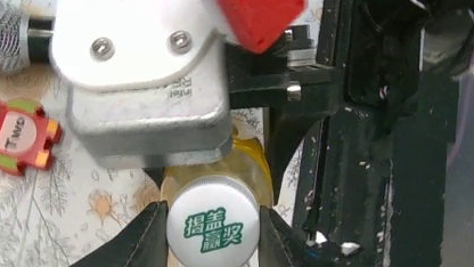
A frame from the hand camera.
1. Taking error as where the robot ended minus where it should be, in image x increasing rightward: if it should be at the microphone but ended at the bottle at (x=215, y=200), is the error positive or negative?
positive
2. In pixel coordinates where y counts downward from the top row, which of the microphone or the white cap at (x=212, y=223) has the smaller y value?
the microphone
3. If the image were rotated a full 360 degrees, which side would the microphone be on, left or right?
left
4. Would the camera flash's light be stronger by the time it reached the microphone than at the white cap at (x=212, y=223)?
no
